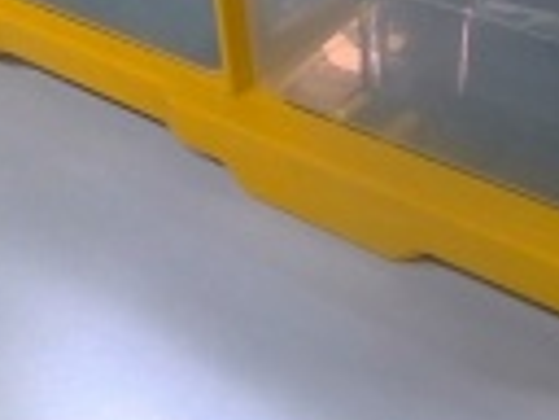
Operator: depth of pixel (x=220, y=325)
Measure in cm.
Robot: 23.0 centimetres.
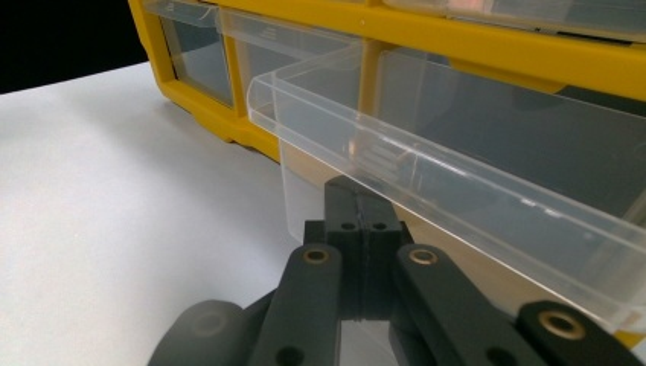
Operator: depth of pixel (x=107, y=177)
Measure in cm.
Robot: 24.4 centimetres.
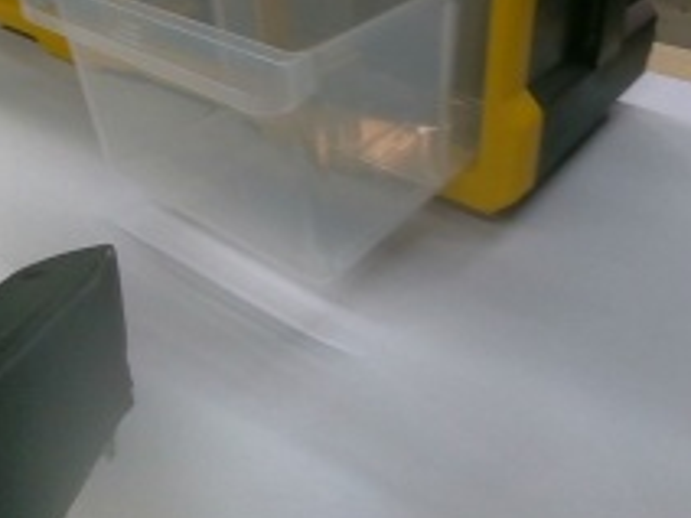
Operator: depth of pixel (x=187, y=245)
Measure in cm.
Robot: 28.2 centimetres.
